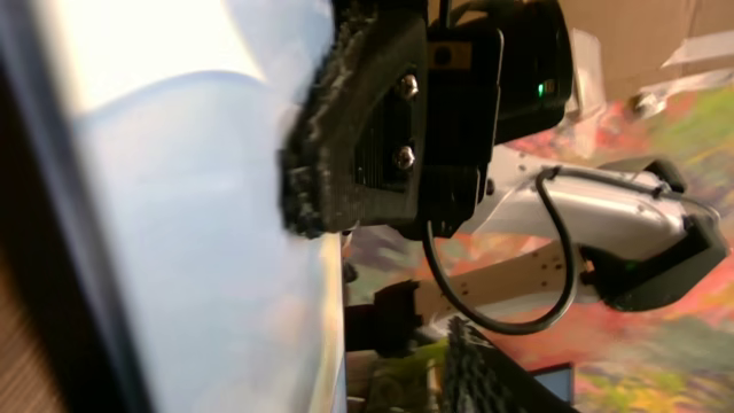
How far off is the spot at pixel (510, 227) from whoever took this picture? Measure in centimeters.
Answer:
29.3 cm
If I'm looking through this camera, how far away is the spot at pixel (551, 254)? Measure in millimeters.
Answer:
404 mm
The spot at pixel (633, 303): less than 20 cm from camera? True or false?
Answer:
False
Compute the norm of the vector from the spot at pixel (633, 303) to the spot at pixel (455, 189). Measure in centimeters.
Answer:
33.0 cm
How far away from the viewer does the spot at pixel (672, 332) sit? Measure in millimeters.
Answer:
1458 mm
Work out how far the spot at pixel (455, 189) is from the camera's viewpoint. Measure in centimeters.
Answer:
13.3 cm
